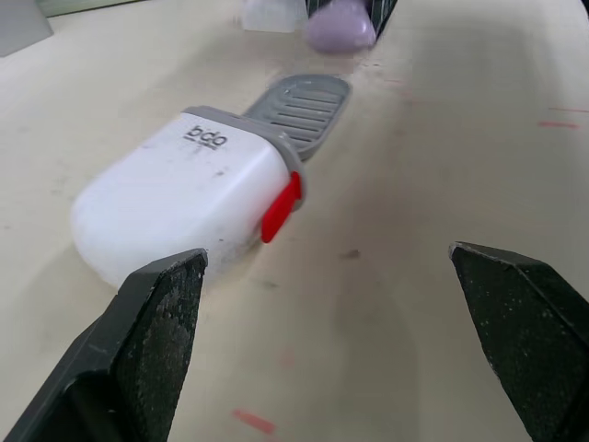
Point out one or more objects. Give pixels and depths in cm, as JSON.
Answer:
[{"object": "lid", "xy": [184, 203], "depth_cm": 12.8}]

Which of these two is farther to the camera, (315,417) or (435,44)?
(435,44)

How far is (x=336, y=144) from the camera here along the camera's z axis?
19.9 centimetres

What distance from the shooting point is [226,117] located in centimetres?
16.1

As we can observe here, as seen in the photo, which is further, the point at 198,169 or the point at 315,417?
the point at 198,169

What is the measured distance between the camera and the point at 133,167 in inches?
5.78

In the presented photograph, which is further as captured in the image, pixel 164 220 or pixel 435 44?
pixel 435 44

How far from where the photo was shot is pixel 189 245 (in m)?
0.12

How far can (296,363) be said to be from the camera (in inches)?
4.54

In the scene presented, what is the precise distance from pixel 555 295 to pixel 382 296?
0.216 ft

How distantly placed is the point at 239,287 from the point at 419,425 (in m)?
0.08

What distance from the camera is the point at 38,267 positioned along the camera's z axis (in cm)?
16.3

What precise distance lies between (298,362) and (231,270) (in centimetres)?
5.0

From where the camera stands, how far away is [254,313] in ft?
0.43

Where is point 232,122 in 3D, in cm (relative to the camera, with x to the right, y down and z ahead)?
(-2.8, -4.4, 15.8)

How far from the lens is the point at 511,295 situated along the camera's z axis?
7.5cm

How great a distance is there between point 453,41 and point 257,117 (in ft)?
0.57

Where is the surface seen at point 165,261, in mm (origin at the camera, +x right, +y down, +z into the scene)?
(-32, 9, 88)
